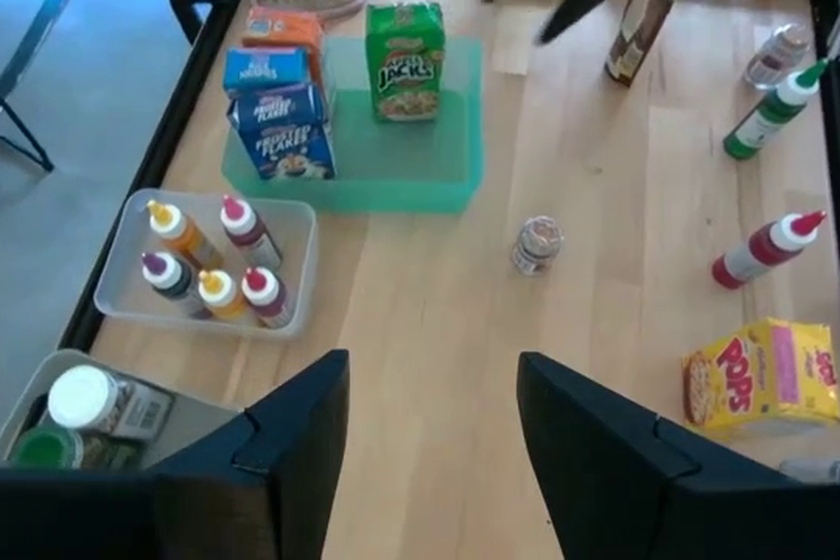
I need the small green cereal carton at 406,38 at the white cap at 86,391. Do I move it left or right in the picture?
Left.
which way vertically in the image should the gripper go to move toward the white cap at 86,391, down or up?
Down.
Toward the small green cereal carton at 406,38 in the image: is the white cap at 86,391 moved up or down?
Up.
